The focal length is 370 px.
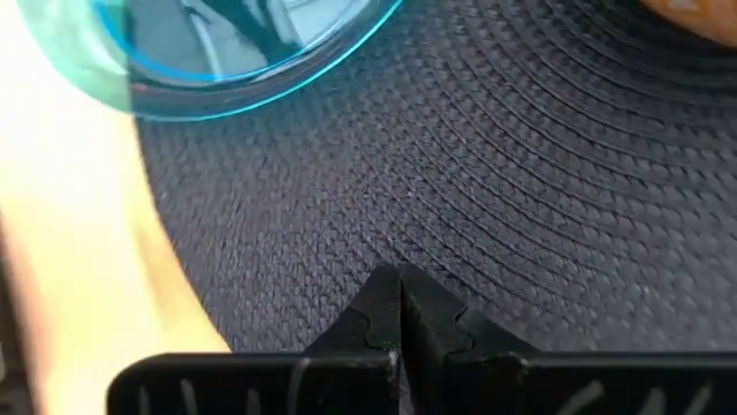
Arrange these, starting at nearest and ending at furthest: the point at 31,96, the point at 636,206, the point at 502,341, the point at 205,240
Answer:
the point at 502,341
the point at 636,206
the point at 205,240
the point at 31,96

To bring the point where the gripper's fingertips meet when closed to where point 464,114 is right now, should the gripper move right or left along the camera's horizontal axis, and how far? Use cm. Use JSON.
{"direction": "right", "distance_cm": 1.9}

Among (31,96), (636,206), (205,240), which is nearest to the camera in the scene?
(636,206)

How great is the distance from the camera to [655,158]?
10.0cm

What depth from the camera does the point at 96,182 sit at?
0.448 ft

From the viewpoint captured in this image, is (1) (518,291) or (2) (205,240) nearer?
(1) (518,291)

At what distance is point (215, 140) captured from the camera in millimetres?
128

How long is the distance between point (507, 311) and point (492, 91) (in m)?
0.064

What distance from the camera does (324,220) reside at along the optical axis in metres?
0.116

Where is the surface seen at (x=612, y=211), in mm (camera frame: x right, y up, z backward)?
(68, 0, -101)

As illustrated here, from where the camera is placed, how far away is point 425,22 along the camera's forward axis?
11.8 cm

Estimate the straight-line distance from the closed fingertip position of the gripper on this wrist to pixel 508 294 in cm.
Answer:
3.0

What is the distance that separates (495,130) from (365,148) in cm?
3.9

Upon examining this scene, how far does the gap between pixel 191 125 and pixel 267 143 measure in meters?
0.031

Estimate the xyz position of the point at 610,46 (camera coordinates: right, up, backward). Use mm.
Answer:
(72, 48, -108)

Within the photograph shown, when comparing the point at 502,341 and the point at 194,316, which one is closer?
the point at 502,341

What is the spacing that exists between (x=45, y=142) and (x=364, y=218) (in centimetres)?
12.8

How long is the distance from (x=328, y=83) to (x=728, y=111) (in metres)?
0.112

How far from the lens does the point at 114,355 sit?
12.6 centimetres

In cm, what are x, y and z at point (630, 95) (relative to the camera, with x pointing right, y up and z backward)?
(7.6, 3.3, -10.5)

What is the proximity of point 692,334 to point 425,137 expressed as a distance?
0.086m

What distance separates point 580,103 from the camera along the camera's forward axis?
0.107 metres

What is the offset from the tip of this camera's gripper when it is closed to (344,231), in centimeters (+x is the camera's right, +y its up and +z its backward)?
(-1.7, 1.2, -0.4)

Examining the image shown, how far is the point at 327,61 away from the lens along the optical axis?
122 millimetres

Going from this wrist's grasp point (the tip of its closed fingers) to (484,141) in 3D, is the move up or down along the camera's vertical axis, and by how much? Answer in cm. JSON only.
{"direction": "up", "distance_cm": 3.9}

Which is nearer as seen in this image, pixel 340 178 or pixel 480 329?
pixel 480 329

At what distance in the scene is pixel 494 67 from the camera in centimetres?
11.2
